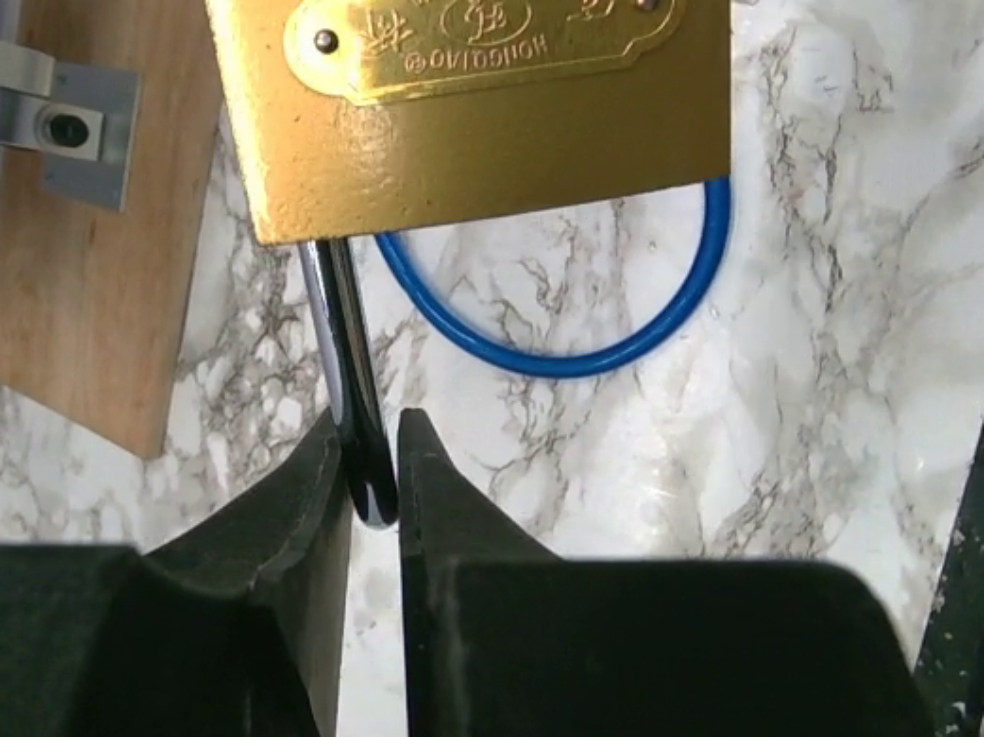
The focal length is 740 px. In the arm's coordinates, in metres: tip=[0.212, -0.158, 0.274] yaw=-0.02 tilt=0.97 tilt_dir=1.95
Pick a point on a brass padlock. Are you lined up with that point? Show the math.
Brass padlock: pixel (546, 74)
Spot straight below the gripper: (655, 366)
Gap right in the image ≈ 0.047 m (measured parallel to the ground, though from here the point appears left of the landing spot)
Gap up in the image ≈ 0.053 m
Image right, in the arm's axes = (cos(yaw), sin(yaw)) = (cos(-0.02), sin(-0.02)) = (1.000, -0.020)
Image up, in the arm's axes = (-sin(yaw), cos(yaw)) = (0.020, 1.000)
Move = gap right · image right + gap up · image up = 0.047 · (1.000, -0.020) + 0.053 · (0.020, 1.000) = (0.048, 0.052) m
Goal = tip + move = (0.212, -0.158) + (0.048, 0.052) = (0.260, -0.106) m
Length of the move = √(0.048² + 0.052²) = 0.071 m
Lined up (within 0.02 m)? 0.071 ≥ 0.02, so no
